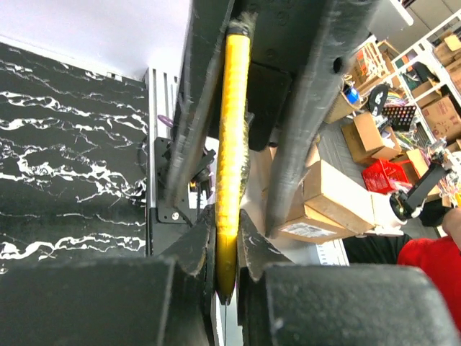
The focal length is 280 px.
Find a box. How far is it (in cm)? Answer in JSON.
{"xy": [332, 194], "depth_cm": 58.0}
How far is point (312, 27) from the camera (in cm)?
13.3
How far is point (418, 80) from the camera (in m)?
3.316
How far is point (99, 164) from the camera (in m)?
0.537
